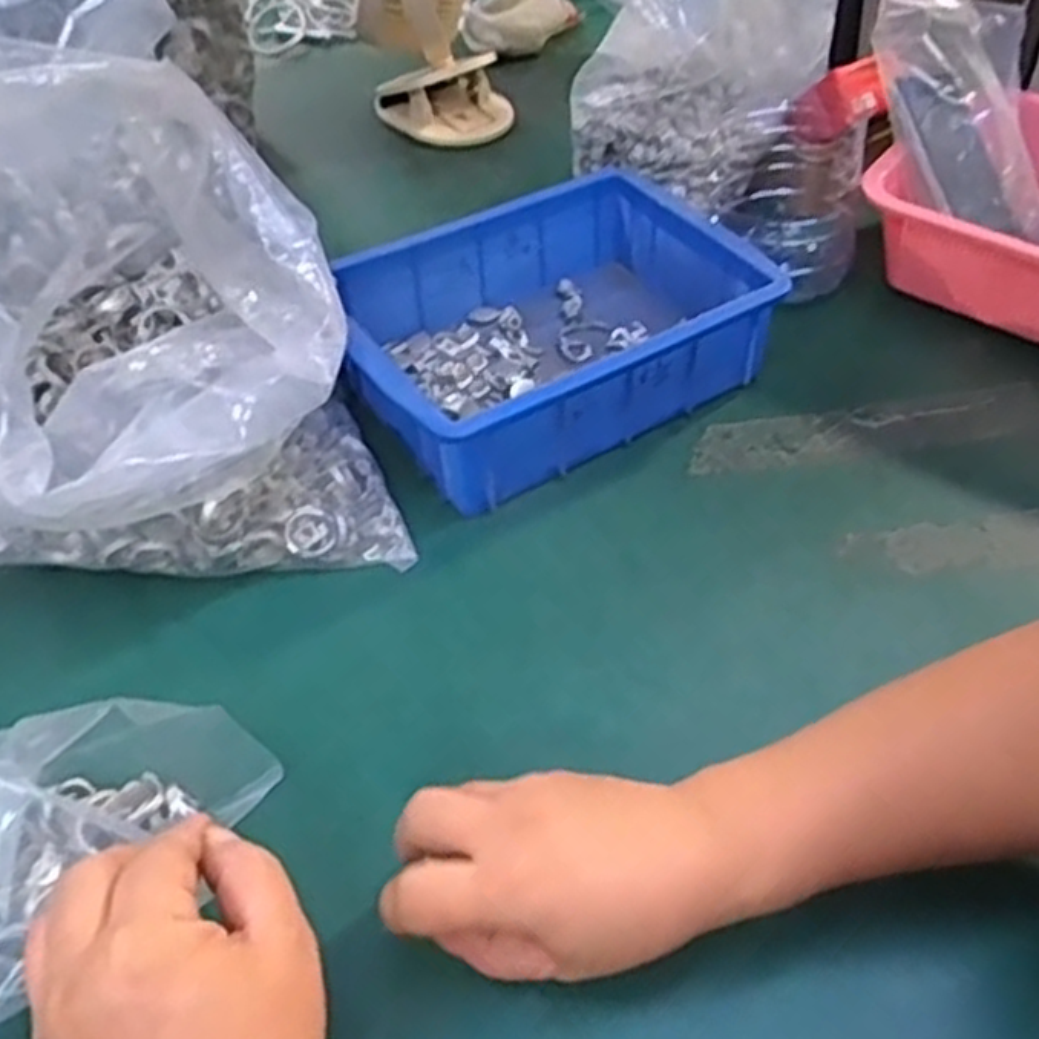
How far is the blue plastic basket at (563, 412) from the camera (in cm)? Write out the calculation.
Edges: (374, 413), (739, 236)
Real size ≈ 25.0 cm
Size in the image = √((739 − 374)² + (413 − 236)²) = 406 px
Focal length ≈ 1010 px
Distance from the camera = focal length × real size ÷ size in the image = 1010 × 25.0 ÷ 406 = 62.2 cm
